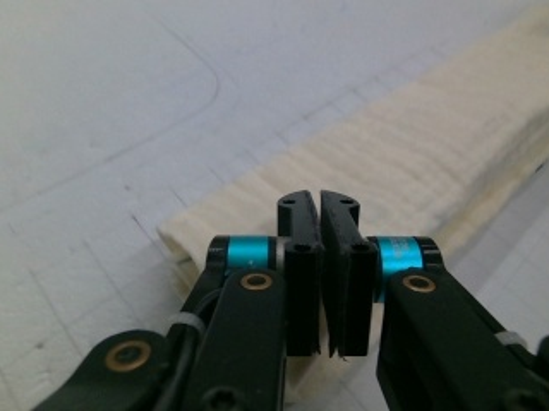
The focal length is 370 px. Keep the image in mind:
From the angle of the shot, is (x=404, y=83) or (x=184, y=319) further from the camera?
(x=404, y=83)

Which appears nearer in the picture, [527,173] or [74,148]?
[74,148]

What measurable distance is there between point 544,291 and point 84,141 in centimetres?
21.0

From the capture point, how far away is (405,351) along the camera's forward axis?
0.065 metres

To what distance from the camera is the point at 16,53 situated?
0.638 feet

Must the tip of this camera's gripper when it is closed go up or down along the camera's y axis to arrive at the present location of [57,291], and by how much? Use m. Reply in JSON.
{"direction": "down", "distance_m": 0.023}

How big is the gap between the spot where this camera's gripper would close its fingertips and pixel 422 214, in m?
0.046

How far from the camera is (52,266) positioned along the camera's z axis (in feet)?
0.440

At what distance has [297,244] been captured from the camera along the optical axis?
80mm

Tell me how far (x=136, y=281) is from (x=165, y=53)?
0.136 metres

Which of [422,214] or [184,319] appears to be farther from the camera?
[422,214]

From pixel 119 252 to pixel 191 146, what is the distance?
0.197ft

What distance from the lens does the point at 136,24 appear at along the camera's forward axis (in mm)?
222

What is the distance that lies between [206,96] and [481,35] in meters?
0.215

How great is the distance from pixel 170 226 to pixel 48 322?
0.169ft

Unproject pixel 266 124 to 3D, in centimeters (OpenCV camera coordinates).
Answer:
(-0.4, -4.1, 18.9)

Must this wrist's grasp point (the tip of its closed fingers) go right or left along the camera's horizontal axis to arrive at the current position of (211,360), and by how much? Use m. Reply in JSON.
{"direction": "left", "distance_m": 0.020}

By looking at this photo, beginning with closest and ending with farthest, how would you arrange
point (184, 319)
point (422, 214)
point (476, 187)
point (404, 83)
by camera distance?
point (184, 319)
point (422, 214)
point (476, 187)
point (404, 83)

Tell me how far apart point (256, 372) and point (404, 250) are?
4.4cm

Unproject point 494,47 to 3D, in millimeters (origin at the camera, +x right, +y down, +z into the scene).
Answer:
(125, -90, 208)

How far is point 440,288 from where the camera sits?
0.069 m

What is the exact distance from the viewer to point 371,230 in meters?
0.128

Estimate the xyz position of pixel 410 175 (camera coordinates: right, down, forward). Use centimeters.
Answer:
(5.4, -1.2, 14.8)

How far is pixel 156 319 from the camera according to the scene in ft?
0.420

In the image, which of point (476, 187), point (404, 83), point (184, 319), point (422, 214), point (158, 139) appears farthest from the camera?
point (404, 83)

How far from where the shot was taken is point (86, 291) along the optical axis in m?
0.130

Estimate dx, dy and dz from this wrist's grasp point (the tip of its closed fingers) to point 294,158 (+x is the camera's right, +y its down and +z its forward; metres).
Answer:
(-0.002, -0.028, 0.053)
